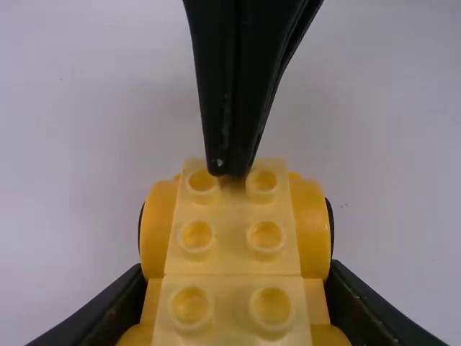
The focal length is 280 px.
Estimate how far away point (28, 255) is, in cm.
11.1
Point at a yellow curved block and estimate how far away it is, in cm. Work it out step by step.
Position in the image: (307, 200)
Edges: (306, 180), (318, 277)
Apparent size = √((318 − 306)² + (277 − 180)²) = 98 px
True size ≈ 3.0 cm
Distance = focal length × true size ÷ apparent size = 280 × 3.0 ÷ 98 = 8.6 cm
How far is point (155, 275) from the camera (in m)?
0.082
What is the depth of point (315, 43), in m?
0.205
